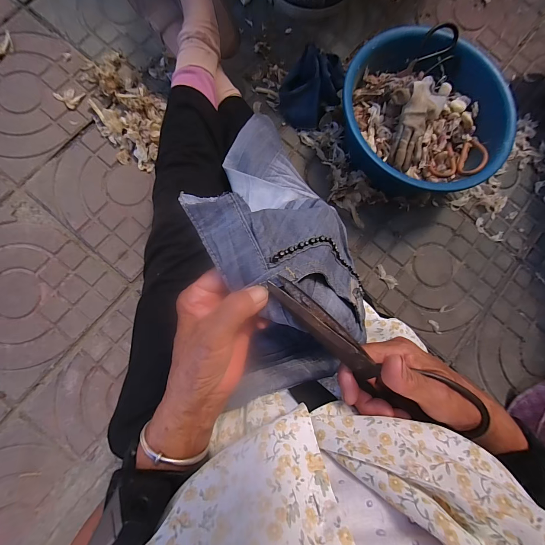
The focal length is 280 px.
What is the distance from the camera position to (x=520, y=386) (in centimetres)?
59.2

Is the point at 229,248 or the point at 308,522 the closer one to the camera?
the point at 308,522

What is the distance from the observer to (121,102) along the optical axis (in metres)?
0.602

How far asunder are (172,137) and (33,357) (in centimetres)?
50.5

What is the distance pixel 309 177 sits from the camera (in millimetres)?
638

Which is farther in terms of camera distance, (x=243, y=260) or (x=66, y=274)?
(x=66, y=274)

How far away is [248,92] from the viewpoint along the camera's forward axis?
649 mm

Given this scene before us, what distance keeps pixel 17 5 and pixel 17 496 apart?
40.28 inches

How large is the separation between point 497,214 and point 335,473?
71.1 cm

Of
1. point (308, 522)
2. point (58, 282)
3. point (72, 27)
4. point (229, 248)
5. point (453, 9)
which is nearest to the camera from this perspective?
point (308, 522)

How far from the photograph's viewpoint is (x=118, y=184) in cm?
60.1

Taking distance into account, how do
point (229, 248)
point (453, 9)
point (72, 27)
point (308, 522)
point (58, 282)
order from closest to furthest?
point (308, 522)
point (229, 248)
point (58, 282)
point (72, 27)
point (453, 9)

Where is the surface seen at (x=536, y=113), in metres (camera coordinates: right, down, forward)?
(0.648, -0.392, 0.688)

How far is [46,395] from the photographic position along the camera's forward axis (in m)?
0.549

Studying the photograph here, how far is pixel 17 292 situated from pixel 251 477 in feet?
2.091

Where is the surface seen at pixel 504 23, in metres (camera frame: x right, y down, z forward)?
(0.585, -0.629, 0.708)

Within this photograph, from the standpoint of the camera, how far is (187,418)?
8.30 inches

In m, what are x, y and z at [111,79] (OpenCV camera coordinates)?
(-0.338, -0.406, 0.589)

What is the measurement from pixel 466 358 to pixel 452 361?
1.23 inches

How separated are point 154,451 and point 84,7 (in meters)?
0.921

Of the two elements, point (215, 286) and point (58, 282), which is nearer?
point (215, 286)

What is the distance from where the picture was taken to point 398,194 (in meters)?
0.629

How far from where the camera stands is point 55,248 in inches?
22.62
